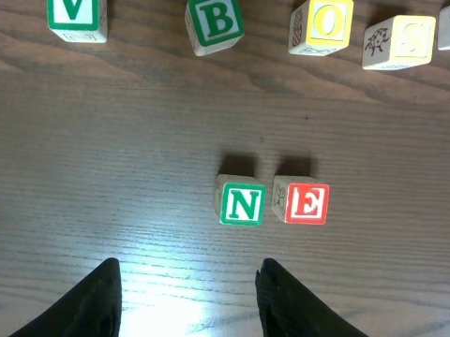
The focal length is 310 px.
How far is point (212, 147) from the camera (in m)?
0.233
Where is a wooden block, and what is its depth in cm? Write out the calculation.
Pixel: (321, 19)
Endpoints: (290, 28), (350, 28)
Size in the image = 350 - 290 = 60 px
True size ~ 3.9 cm
Depth = focal length * true size / size in the image = 310 * 3.9 / 60 = 20.1 cm
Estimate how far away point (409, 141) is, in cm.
24.5
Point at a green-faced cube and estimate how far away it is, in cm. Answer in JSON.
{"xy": [213, 15], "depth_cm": 18.9}
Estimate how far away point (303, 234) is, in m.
0.252
